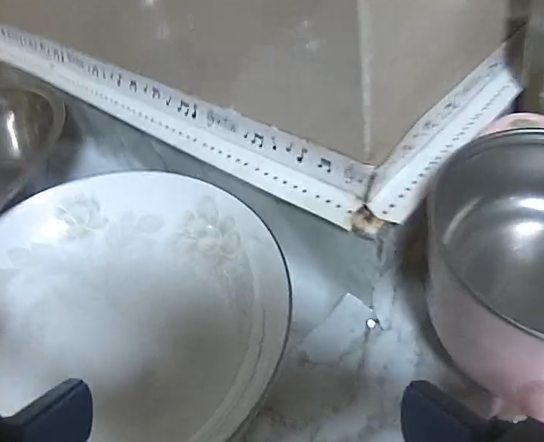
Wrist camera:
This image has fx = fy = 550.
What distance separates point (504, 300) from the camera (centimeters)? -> 24.3 cm.
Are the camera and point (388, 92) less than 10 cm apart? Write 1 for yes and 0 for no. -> 0
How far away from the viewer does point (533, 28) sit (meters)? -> 0.280 m.
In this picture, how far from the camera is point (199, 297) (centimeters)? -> 29.5 cm.
